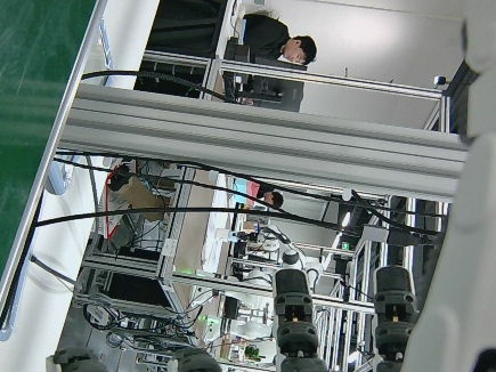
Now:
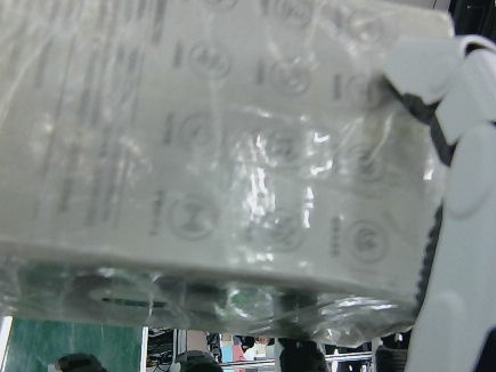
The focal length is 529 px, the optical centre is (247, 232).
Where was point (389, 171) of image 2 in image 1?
out of view
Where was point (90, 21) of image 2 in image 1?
out of view
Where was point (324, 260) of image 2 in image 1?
out of view
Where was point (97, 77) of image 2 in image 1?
out of view
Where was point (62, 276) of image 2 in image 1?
out of view
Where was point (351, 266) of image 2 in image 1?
out of view
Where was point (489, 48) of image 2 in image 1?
moved
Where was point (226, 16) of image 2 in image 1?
out of view
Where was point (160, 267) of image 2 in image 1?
out of view
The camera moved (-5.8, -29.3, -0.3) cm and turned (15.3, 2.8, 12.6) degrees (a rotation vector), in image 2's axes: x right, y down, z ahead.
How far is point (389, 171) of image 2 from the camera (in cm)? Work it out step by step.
Same point in image 1: out of view, so can't triangulate
Estimated depth: about 11.7 cm
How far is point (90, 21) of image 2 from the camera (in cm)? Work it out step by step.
Same point in image 1: out of view, so can't triangulate
Estimated depth: about 11.1 cm
